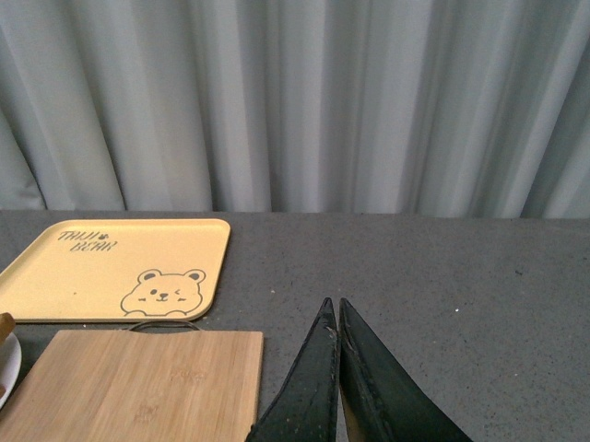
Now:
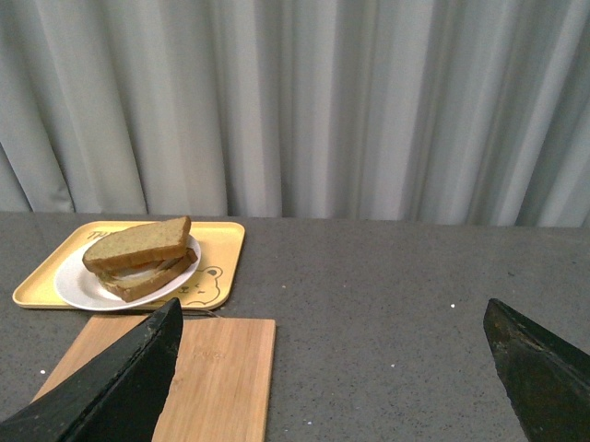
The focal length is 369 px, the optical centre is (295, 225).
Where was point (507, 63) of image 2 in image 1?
[516, 41]
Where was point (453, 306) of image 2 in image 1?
[457, 310]
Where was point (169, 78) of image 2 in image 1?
[141, 61]
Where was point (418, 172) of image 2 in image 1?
[417, 162]
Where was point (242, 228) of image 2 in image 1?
[228, 226]
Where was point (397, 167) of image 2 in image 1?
[395, 157]
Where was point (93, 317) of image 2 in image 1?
[59, 332]
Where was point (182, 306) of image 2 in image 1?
[160, 317]
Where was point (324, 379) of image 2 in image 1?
hidden
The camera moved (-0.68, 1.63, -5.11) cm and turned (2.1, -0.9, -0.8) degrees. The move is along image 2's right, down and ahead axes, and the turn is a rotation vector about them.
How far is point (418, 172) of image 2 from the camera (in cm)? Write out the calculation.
Match in image 1: (417, 162)
Lens distortion: small
Without the rotation = (417, 162) rotated by (-2.1, 0.9, 0.8) degrees = (424, 177)
Shift in x = 424 - 418 = 6 px, too small to triangulate
Estimated depth ≈ 71.4 cm
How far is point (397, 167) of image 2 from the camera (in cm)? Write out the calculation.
Match in image 1: (395, 157)
Lens distortion: small
Without the rotation = (395, 157) rotated by (-2.1, 0.9, 0.8) degrees = (401, 172)
Shift in y = 172 - 167 = 5 px, too small to triangulate
Estimated depth ≈ 68.3 cm
